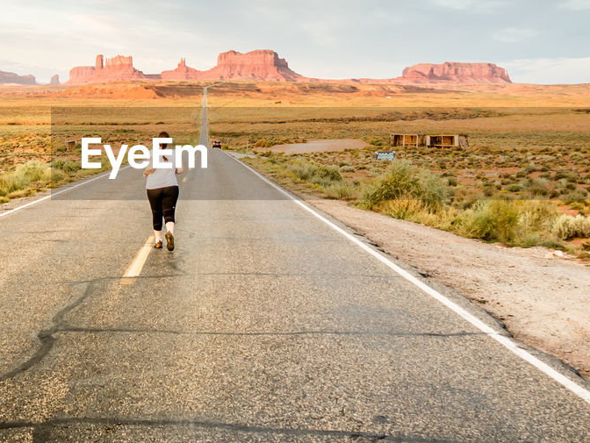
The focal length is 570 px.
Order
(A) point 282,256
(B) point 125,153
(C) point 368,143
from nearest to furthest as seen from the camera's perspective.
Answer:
(A) point 282,256 → (B) point 125,153 → (C) point 368,143

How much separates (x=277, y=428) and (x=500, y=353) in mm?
2550

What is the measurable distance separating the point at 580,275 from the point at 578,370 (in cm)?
421

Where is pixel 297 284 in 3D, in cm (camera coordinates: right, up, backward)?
(0, -79, -757)

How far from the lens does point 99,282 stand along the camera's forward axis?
718 cm

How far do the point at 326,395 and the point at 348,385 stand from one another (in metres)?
0.27

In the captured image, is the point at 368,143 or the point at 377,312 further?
the point at 368,143

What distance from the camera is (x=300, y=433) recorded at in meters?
3.82

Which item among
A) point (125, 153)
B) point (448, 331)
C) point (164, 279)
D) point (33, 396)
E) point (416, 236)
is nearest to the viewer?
point (33, 396)

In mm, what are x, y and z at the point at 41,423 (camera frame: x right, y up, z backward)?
(-1634, -1291, -3673)

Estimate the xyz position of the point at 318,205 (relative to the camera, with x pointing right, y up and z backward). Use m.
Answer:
(0.61, 0.49, -16.70)

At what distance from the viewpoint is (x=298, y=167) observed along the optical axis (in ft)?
92.1

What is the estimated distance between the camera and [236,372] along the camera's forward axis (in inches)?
184

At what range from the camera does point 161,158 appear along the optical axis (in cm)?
927

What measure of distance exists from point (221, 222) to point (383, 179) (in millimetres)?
6535

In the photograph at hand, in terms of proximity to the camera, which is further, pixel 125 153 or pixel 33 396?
pixel 125 153

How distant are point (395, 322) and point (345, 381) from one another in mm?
1678

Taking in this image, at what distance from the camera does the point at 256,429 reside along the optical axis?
382 centimetres

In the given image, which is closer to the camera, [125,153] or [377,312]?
[377,312]

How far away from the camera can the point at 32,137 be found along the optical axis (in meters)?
64.3

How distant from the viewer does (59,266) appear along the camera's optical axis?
790cm

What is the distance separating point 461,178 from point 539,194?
6686 mm

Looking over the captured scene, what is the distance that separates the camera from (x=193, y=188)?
19996 millimetres
